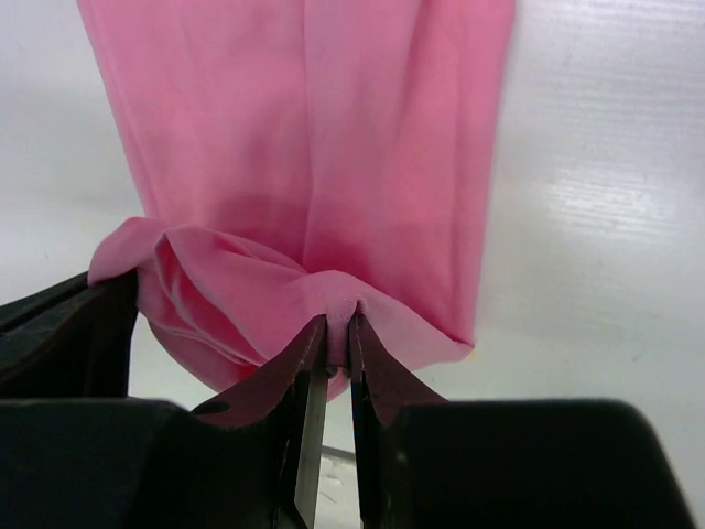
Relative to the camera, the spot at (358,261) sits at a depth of 9.5 inches.
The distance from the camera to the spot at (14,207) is 11.4 inches.
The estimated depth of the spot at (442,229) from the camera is 9.0 inches.
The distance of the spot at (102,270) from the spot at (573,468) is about 7.6 inches.
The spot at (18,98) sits 9.7 inches from the camera.
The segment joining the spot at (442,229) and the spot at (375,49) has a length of 3.7 inches.
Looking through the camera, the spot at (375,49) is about 7.4 inches away.
